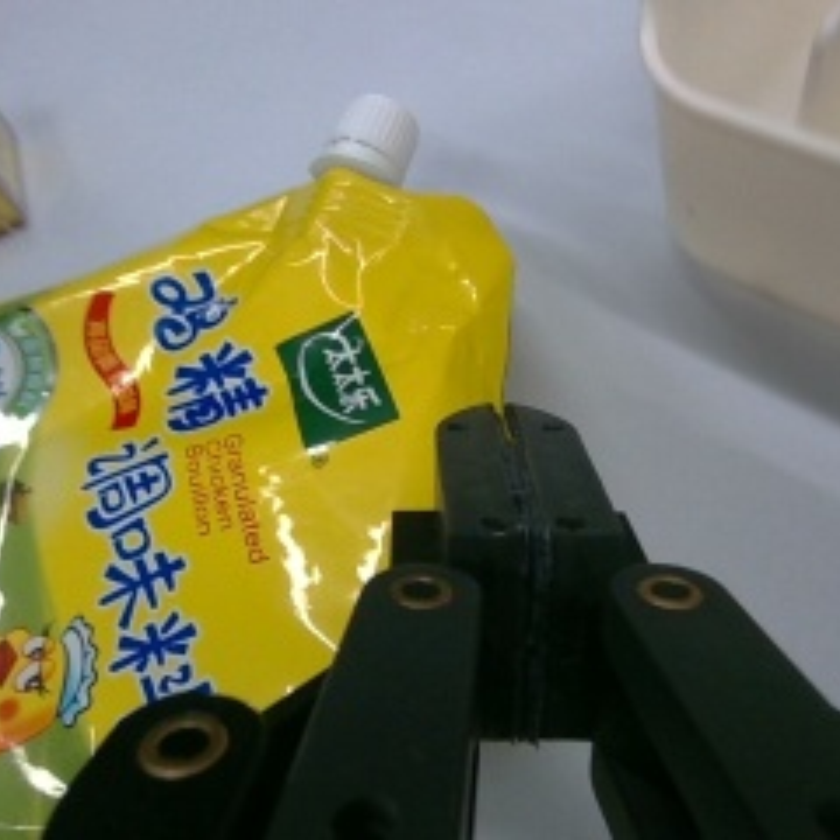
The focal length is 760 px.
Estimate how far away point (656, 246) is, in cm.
17.8
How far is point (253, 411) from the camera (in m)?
0.155
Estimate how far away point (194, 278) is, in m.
0.176
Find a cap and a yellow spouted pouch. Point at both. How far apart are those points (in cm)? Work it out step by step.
Cap: at (376, 141), depth ~ 18.6 cm
Yellow spouted pouch: at (40, 516), depth ~ 15.3 cm
Offset across the image ~ 11.0 cm
Depth offset = 18.6 - 15.3 = 3.3 cm
Straight-line distance = sqrt(offset across the image**2 + depth offset**2) = sqrt(11.0**2 + 3.3**2) = 11.5 cm
